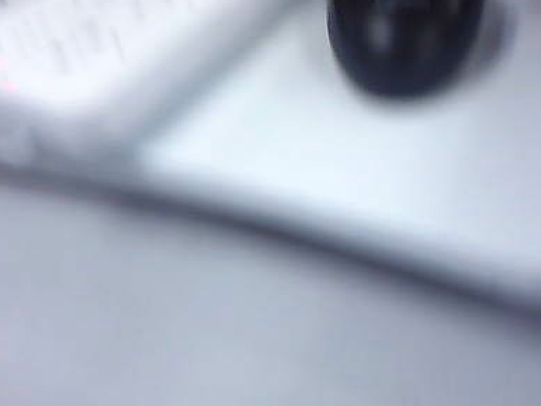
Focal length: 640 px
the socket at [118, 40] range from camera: 23.8 cm
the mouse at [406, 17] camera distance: 22.4 cm
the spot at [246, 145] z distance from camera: 22.4 cm
